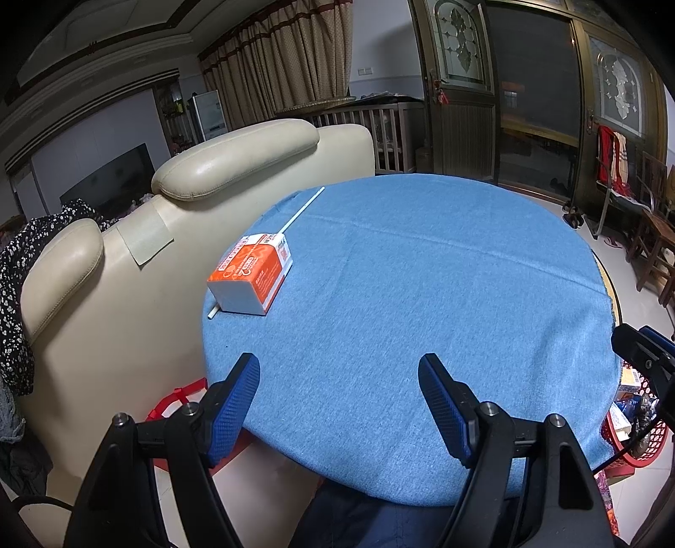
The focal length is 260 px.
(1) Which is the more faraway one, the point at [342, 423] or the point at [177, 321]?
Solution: The point at [177, 321].
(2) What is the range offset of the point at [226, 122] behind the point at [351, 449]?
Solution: Around 322.8 cm.
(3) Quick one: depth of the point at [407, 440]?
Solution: Around 22.0 cm.
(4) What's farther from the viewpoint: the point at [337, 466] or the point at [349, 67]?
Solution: The point at [349, 67].
